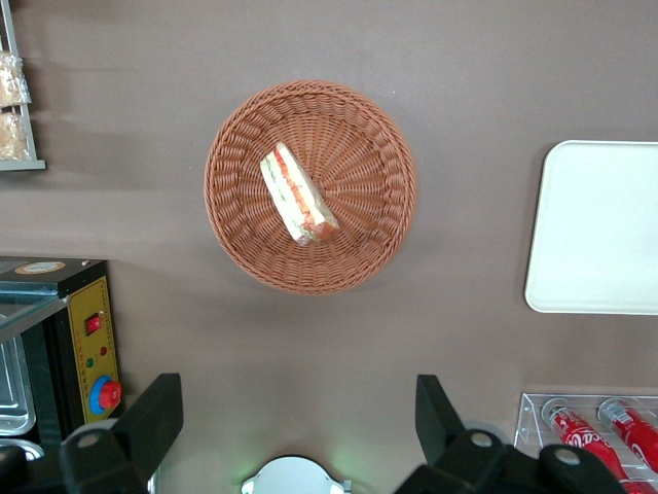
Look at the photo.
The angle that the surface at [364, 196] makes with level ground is 1 degree.
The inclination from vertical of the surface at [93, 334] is 0 degrees.
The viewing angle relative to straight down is 14 degrees.
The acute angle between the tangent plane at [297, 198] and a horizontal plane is 39 degrees.
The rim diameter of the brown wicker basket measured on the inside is 27.8 cm.
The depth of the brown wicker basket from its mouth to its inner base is 4.5 cm.
